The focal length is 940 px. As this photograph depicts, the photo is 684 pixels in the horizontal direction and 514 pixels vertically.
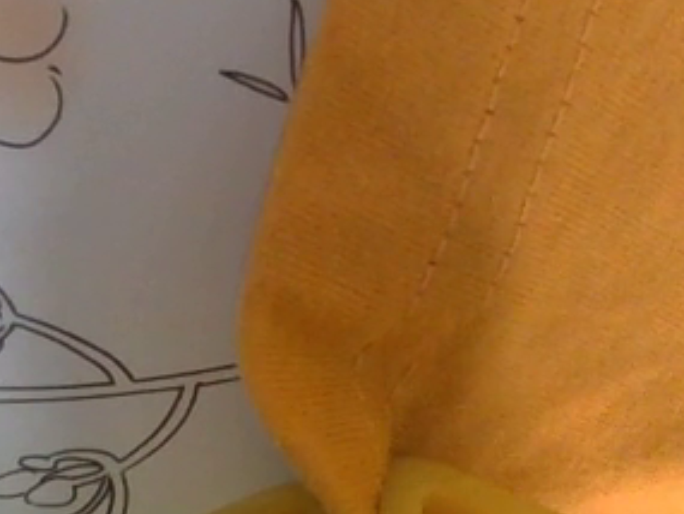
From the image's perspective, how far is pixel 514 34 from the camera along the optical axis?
3.02 inches

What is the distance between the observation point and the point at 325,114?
0.259 feet

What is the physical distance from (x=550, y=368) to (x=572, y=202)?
1.6 centimetres

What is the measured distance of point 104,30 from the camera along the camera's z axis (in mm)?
76

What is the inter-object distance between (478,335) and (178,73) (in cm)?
3.6

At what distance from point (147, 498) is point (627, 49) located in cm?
6.2

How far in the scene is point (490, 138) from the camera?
0.080 m

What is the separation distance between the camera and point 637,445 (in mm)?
93

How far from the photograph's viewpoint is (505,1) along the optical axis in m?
0.076

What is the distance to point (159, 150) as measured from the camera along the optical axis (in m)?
0.080

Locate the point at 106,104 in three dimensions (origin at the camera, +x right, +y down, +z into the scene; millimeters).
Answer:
(-20, -13, 78)

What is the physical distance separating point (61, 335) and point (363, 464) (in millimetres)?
30

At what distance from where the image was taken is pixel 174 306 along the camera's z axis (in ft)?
0.282

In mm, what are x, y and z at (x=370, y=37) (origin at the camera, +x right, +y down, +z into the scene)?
(2, -18, 77)

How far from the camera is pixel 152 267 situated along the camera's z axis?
8.4 centimetres

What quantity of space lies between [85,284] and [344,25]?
33mm

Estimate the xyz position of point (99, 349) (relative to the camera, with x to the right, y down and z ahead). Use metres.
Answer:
(-0.022, 0.008, 0.087)

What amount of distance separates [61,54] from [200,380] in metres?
0.033
